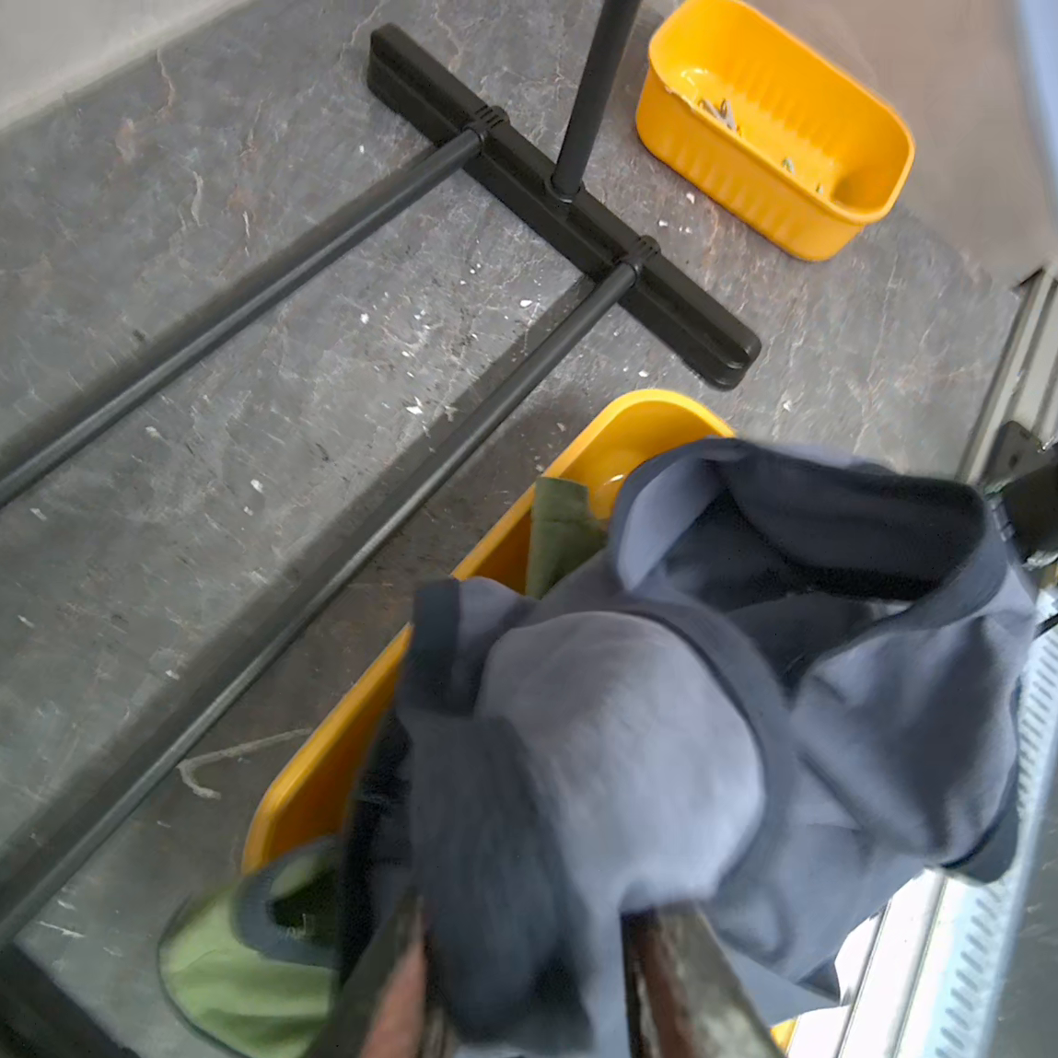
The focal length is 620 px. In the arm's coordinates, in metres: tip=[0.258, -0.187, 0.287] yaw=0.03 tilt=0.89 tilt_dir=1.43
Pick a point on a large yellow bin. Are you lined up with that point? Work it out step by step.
Large yellow bin: pixel (327, 757)
Spot straight below the gripper: (439, 828)
Error right in the image ≈ -0.056 m
Error up in the image ≈ 0.030 m
Image right, in the arm's axes = (cos(yaw), sin(yaw)) = (cos(0.03), sin(0.03)) = (1.000, 0.030)
Image up, in the arm's axes = (-sin(yaw), cos(yaw)) = (-0.030, 1.000)
Move = error right × image right + error up × image up = -0.056 × (1.000, 0.030) + 0.030 × (-0.030, 1.000) = (-0.057, 0.028) m
Goal = tip + move = (0.258, -0.187) + (-0.057, 0.028) = (0.201, -0.159) m
Distance to move = √((-0.057)² + 0.028²) = 0.064 m
Lined up (within 0.02 m)? 0.064 ≥ 0.02, so no
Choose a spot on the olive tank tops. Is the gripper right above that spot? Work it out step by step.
Olive tank tops: pixel (251, 967)
Spot straight below the gripper: (439, 828)
Error right in the image ≈ -0.071 m
Error up in the image ≈ -0.042 m
Image right, in the arm's axes = (cos(yaw), sin(yaw)) = (cos(0.03), sin(0.03)) = (1.000, 0.030)
Image up, in the arm's axes = (-sin(yaw), cos(yaw)) = (-0.030, 1.000)
Move = error right × image right + error up × image up = -0.071 × (1.000, 0.030) + (-0.042) × (-0.030, 1.000) = (-0.070, -0.044) m
Goal = tip + move = (0.258, -0.187) + (-0.070, -0.044) = (0.188, -0.231) m
Distance to move = √((-0.070)² + (-0.044)²) = 0.083 m
Lined up (within 0.02 m)? 0.083 ≥ 0.02, so no
